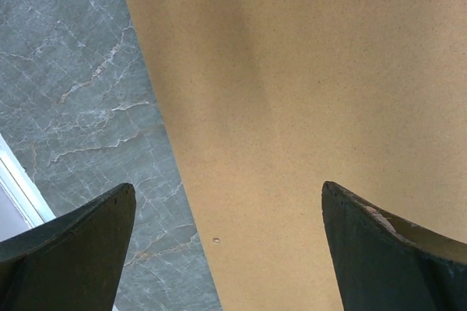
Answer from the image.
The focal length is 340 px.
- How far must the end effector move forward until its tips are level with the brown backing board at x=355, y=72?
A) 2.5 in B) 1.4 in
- A)
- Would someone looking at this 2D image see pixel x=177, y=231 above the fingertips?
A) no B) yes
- A)
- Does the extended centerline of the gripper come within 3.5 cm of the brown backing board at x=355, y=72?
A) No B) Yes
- A)
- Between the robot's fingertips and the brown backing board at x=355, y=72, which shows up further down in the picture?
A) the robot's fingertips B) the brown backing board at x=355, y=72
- A)
